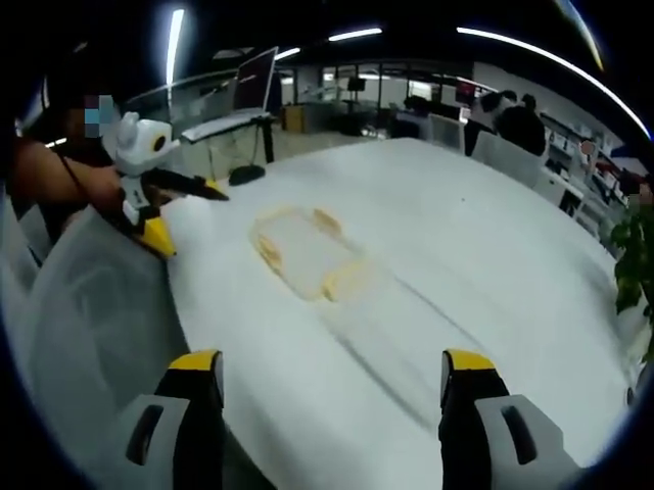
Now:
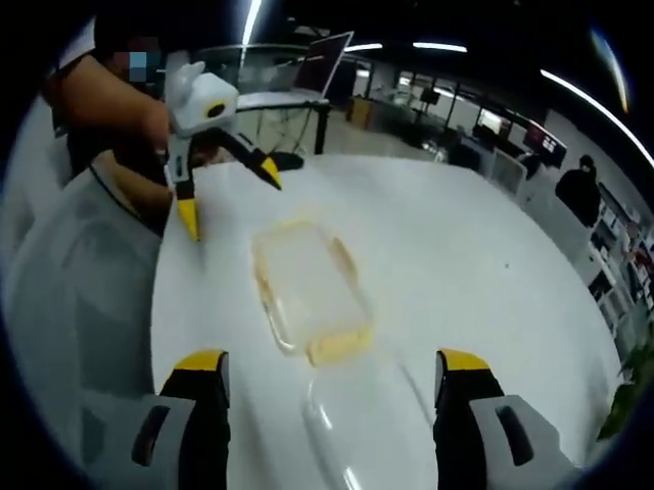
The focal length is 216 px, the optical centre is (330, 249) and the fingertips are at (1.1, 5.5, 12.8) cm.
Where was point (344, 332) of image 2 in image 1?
[348, 272]
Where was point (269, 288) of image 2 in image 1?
[278, 256]
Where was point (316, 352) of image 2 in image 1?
[333, 292]
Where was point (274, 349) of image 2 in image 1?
[295, 299]
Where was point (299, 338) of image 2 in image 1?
[314, 286]
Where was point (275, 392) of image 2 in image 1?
[309, 331]
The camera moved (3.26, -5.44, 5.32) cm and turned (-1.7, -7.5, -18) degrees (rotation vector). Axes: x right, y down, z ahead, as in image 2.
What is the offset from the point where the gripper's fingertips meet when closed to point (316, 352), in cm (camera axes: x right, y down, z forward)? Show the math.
Match in image 1: (333, 292)
Lens distortion: too large to triangulate
Estimated depth ≈ 19.0 cm
Right of the camera ≈ -1.3 cm
Down from the camera ≈ 9.9 cm
From the fingertips = (right, down, depth) - fingertips = (-1.3, 9.9, 19.0) - (1.1, 5.5, 12.8) = (-2.4, 4.4, 6.2) cm
Between the fingers? no
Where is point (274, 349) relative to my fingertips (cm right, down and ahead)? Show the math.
Match in image 1: (295, 299)
Lens distortion: too large to triangulate
Estimated depth ≈ 18.5 cm
Right of the camera ≈ -5.3 cm
Down from the camera ≈ 9.5 cm
From the fingertips = (right, down, depth) - fingertips = (-5.3, 9.5, 18.5) - (1.1, 5.5, 12.8) = (-6.4, 4.0, 5.7) cm
Between the fingers? no
